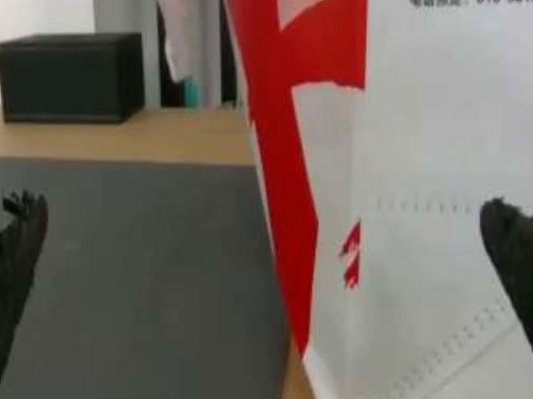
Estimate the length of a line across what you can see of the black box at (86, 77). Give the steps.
True size ≈ 22.3 cm
Edge pixels: (0, 81), (142, 76)
Size in pixels = √((142 − 0)² + (81 − 76)²) = 142 px
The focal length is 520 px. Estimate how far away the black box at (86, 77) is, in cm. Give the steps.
Depth = focal length × true size / size in pixels = 520 × 22.3 / 142 = 81.7 cm
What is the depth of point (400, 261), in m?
0.23
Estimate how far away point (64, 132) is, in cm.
78.5
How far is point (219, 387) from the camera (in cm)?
31.8
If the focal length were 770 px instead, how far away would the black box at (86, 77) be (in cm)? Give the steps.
Depth = focal length × true size / size in pixels = 770 × 22.3 / 142 = 120.9 cm
